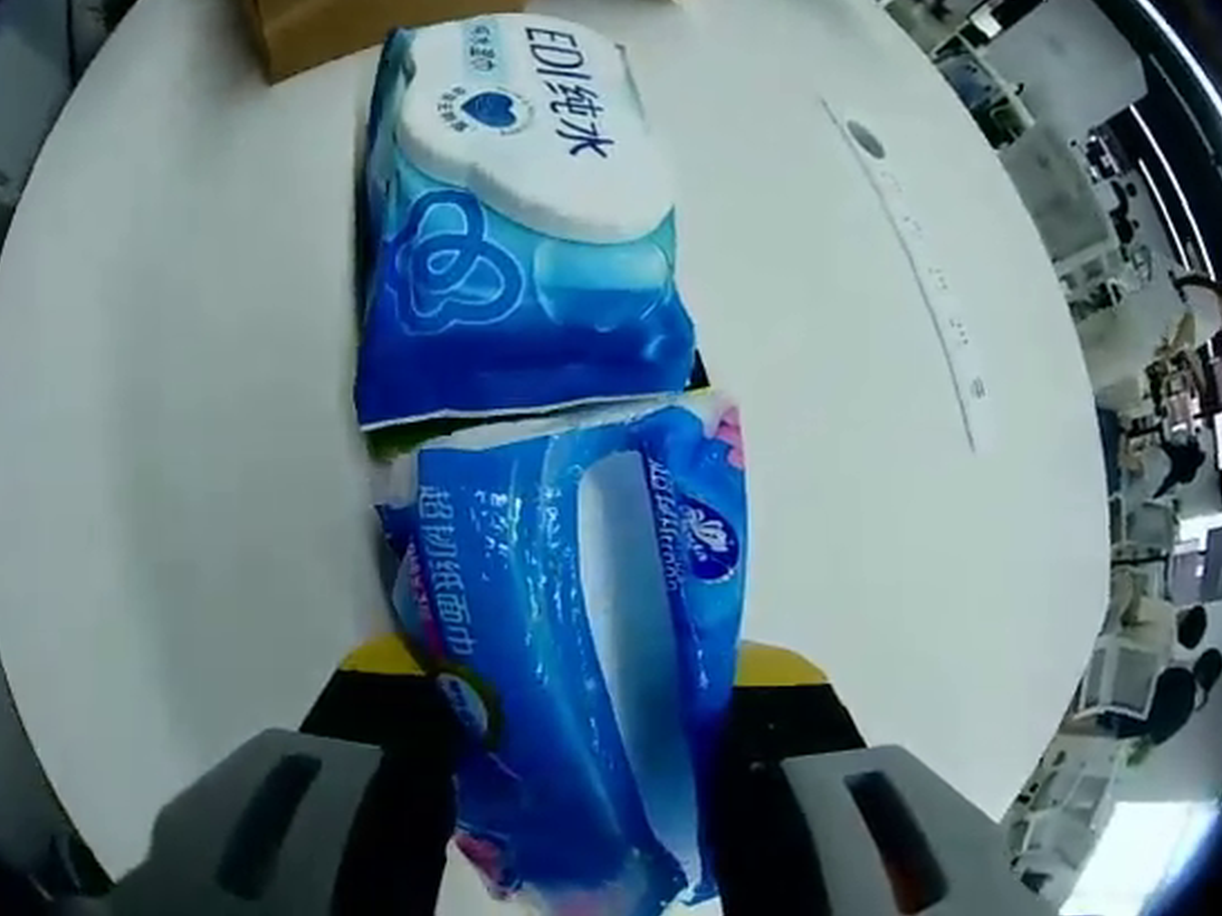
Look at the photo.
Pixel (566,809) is 7.7 cm above the table.
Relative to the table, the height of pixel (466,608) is 7.2 cm.
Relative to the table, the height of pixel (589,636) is 7.4 cm.
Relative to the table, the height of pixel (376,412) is 3.1 cm.
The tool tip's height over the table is 2.2 cm.
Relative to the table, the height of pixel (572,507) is 6.9 cm.
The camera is 14.9 cm above the table.
